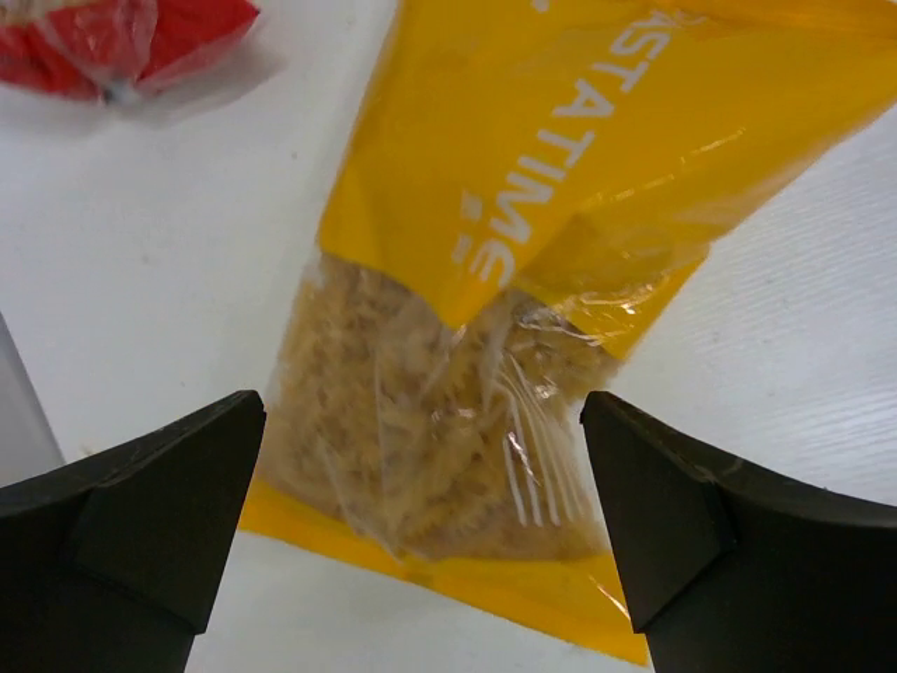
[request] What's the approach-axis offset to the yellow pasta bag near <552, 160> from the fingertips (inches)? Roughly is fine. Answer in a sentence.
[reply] In the pointing direction, the distance still to close between the jaws and the yellow pasta bag near <552, 160> is 2 in.
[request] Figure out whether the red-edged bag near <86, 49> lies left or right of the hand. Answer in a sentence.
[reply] To center on the red-edged bag near <86, 49>, the arm must translate left.
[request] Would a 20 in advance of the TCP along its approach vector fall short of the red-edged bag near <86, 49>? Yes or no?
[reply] No.
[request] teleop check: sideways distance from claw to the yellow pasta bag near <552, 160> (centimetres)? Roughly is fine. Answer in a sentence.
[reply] Measured sideways from the fingers, the position of the yellow pasta bag near <552, 160> is 3 cm right.
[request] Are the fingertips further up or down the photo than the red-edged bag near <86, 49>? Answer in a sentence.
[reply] The fingertips are further down in the photo.
